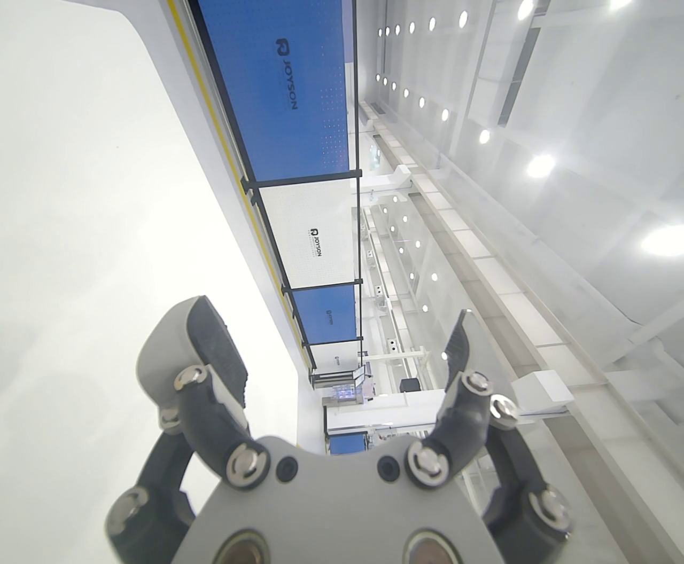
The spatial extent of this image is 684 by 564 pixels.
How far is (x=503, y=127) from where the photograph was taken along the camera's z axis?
4993 mm

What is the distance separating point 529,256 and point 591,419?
2780mm

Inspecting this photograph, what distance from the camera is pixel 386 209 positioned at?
7.902 m

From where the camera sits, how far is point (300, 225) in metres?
2.352

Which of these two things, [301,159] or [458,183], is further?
[458,183]

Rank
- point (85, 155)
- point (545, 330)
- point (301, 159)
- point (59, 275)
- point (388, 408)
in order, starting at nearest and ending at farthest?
point (59, 275)
point (85, 155)
point (301, 159)
point (545, 330)
point (388, 408)

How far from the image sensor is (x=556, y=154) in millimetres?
3968

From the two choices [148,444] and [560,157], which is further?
[560,157]

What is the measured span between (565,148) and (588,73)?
112.6 cm

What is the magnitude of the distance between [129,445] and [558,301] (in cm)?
529.0

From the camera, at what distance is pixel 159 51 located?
3.767 ft

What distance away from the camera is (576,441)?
308.1 centimetres

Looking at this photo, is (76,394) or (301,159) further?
(301,159)

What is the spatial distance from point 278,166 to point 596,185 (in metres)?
4.503

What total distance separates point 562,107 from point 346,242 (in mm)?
4701

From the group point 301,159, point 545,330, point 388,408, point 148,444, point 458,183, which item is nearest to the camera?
point 148,444

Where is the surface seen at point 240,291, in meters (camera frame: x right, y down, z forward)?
(-0.211, -0.009, 0.553)

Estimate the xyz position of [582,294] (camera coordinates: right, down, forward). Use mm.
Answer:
(3722, -37, 3593)

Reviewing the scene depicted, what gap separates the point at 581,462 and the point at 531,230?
3.667 metres

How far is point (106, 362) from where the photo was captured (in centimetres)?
21.8

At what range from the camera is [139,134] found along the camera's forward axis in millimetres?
280

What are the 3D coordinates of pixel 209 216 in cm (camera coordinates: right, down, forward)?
(-22.7, -14.3, 44.3)

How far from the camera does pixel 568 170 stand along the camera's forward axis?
3.788 meters
